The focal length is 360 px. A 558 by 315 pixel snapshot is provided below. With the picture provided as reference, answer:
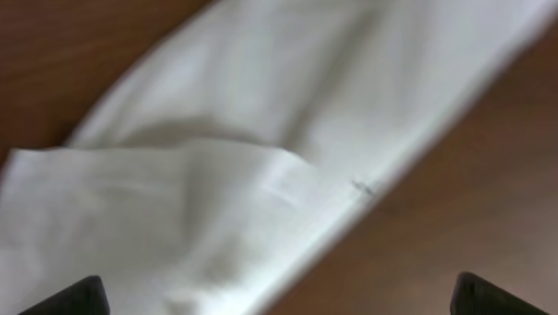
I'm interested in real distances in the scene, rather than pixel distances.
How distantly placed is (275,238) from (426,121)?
10.6cm

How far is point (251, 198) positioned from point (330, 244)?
4.8 centimetres

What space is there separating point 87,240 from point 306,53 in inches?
6.05

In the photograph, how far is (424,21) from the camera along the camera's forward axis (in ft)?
0.680

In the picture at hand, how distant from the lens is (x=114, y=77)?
0.197m

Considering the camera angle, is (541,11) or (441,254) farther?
(541,11)

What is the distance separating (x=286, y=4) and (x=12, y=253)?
0.197 meters

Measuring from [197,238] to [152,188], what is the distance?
36 millimetres

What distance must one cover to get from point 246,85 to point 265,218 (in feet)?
0.235

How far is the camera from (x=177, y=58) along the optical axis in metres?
0.195

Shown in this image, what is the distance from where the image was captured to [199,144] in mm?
192

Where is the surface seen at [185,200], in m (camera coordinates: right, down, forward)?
(-0.050, 0.023, 0.188)

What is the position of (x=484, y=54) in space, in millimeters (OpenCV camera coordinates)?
(120, -60, 206)

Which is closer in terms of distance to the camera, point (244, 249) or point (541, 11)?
point (244, 249)

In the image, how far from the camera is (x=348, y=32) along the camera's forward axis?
8.06 inches

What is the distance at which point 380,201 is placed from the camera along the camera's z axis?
0.191 metres

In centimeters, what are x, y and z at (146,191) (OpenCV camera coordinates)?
(-7.0, 1.8, 18.7)

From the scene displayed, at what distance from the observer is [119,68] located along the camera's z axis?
197mm

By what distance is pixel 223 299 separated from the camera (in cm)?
18.0

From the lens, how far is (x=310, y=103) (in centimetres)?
19.8
